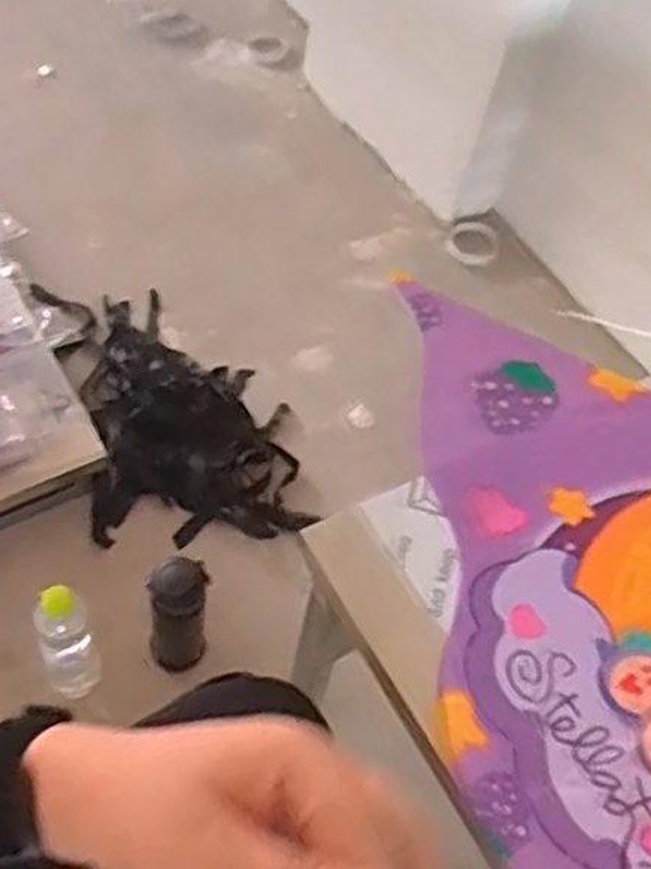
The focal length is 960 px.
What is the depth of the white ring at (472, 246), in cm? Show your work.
Edge pixels: (444, 243), (500, 243)
Physical span ≈ 9.6 cm
Apparent span = 500 - 444 = 56 px
Depth = focal length × physical span / apparent span = 960 × 9.6 / 56 = 164.6 cm
